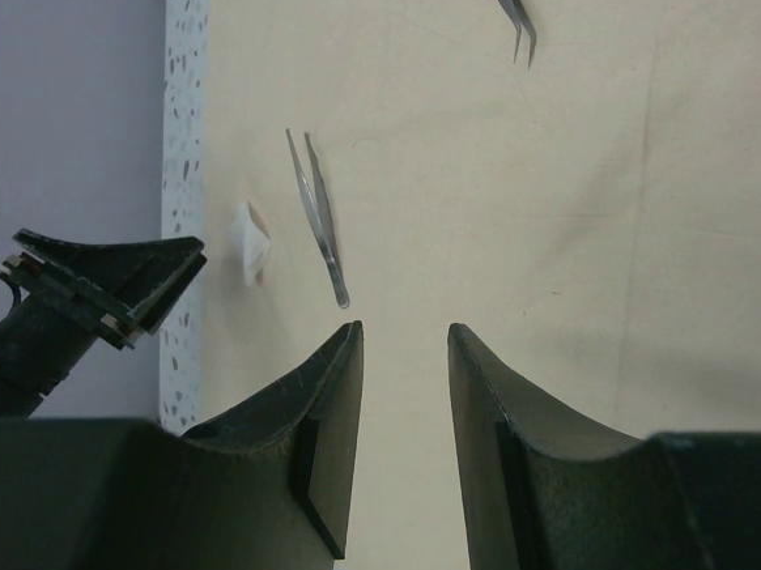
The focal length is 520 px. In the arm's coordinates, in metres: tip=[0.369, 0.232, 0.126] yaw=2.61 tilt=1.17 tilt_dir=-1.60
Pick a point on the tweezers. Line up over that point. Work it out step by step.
Tweezers: pixel (315, 203)
Where the gripper would land: (589, 325)
Gap right in the image ≈ -0.211 m
Gap up in the image ≈ 0.084 m
Image right, in the arm's axes = (cos(yaw), sin(yaw)) = (cos(2.61), sin(2.61)) = (-0.862, 0.507)
Image up, in the arm's axes = (-sin(yaw), cos(yaw)) = (-0.507, -0.862)
Move = gap right × image right + gap up × image up = -0.211 × (-0.862, 0.507) + 0.084 × (-0.507, -0.862) = (0.139, -0.179) m
Target = tip + move = (0.369, 0.232) + (0.139, -0.179) = (0.508, 0.053) m
Length of the move = √(0.139² + (-0.179)²) = 0.227 m
Lined up before the move (within 0.02 m)? 0.227 ≥ 0.02, so no
